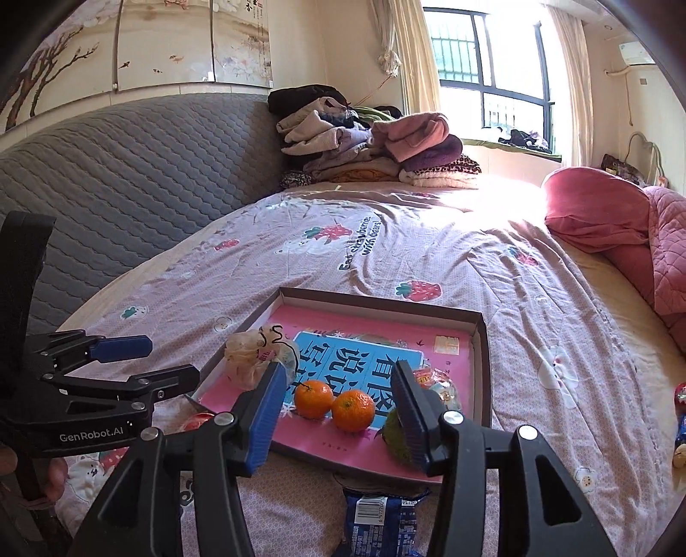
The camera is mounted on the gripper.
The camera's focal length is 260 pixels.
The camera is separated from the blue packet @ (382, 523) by 0.13 meters.
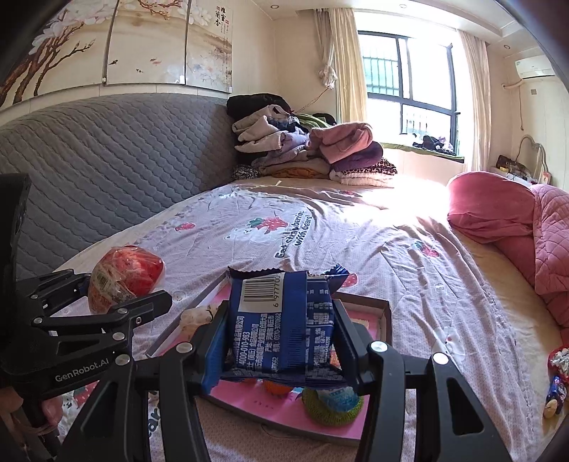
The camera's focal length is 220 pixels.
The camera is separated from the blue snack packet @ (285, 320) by 0.09 meters.
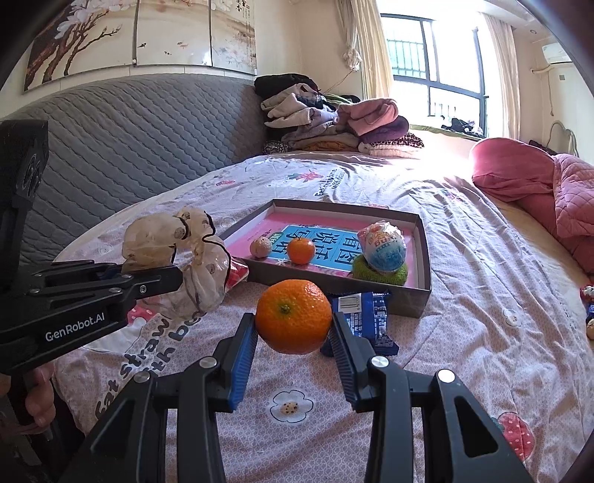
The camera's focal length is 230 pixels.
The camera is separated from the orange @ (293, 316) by 0.10 meters.
